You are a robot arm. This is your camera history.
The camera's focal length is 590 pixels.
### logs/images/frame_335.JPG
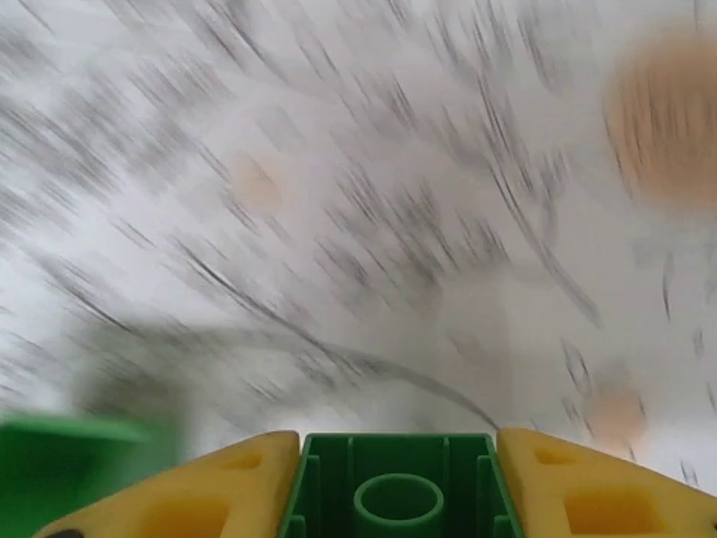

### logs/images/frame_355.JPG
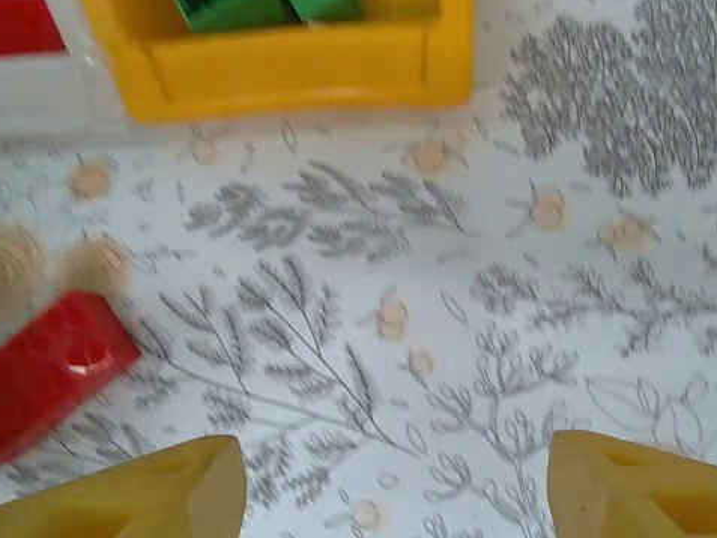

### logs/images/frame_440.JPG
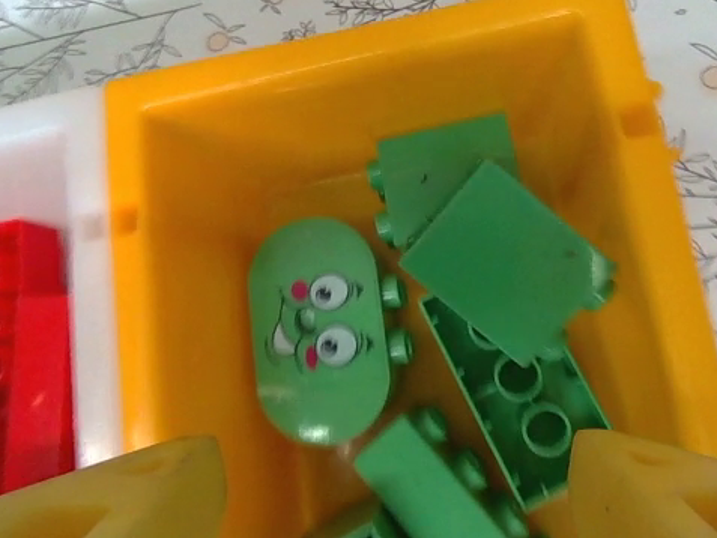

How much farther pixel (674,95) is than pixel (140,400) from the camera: 57 mm.
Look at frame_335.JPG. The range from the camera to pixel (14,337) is 136 mm.
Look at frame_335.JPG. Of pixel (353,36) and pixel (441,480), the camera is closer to pixel (441,480).
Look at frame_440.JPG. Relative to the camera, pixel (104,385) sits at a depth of 130 mm.
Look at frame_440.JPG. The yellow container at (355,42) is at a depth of 128 mm.
